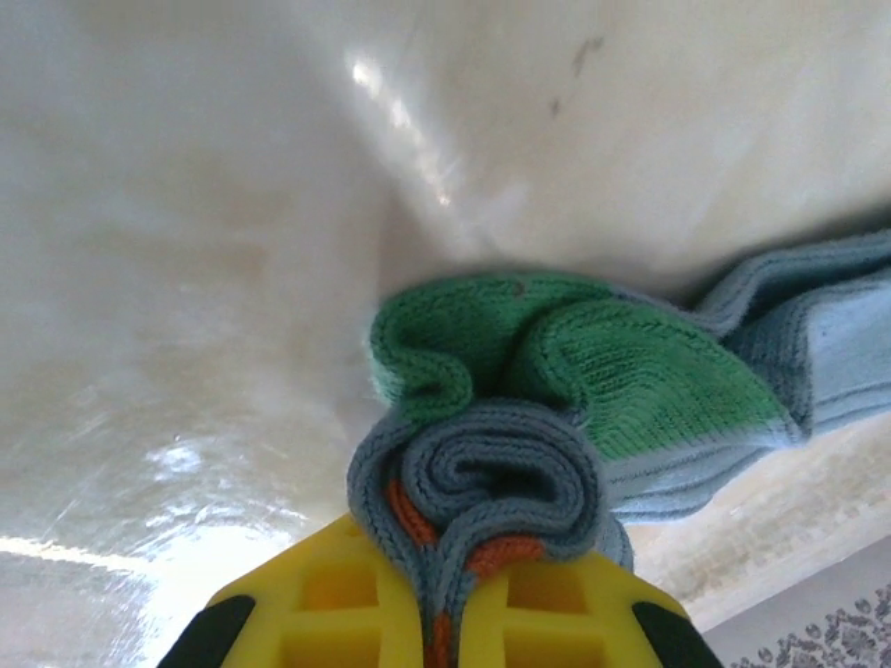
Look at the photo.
Input: How far from the tips of my gripper is the tight roll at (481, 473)? Use cm. Digits only.
Output: 2.2
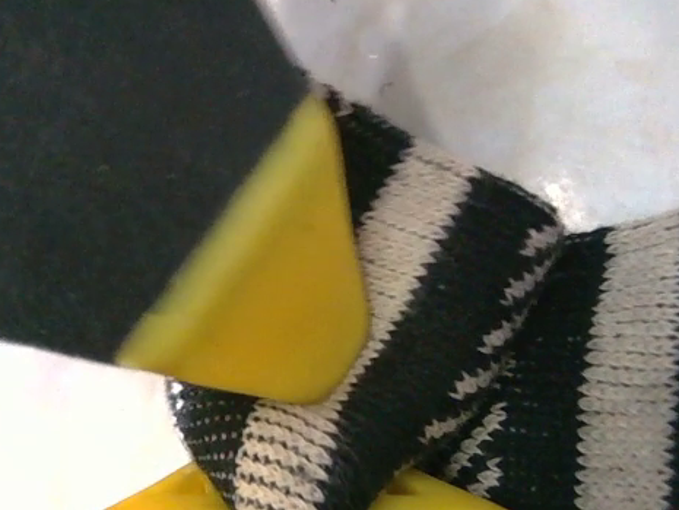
Input: How far from the tips of my gripper is the black striped sock at (489, 285)? Use cm. Digits only.
Output: 4.7
